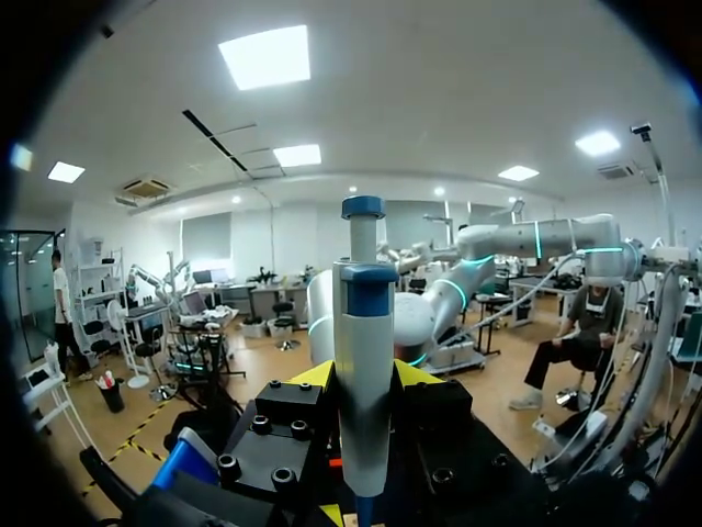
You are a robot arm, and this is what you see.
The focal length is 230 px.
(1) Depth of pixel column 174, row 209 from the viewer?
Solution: around 11.7 feet
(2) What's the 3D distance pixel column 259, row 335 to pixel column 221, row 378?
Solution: around 4.6 feet
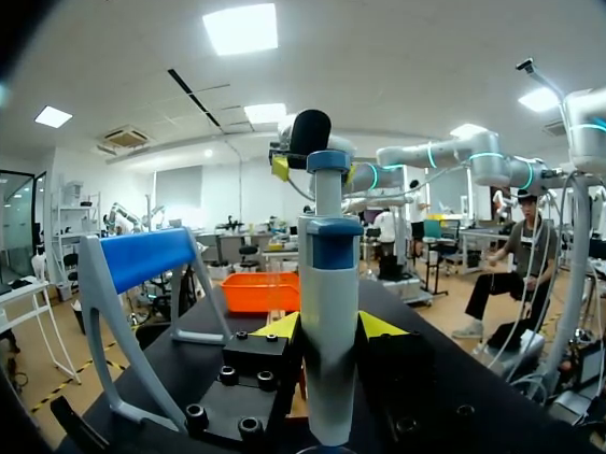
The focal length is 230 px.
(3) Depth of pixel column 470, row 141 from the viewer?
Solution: around 1.8 feet
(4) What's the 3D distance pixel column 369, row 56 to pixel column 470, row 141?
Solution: around 6.2 feet
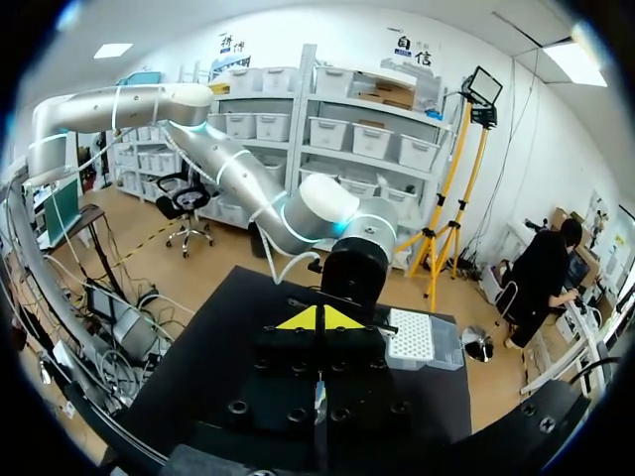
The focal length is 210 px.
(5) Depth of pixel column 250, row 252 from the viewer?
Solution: around 6.0 feet
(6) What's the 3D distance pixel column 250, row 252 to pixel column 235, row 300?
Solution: around 4.7 feet
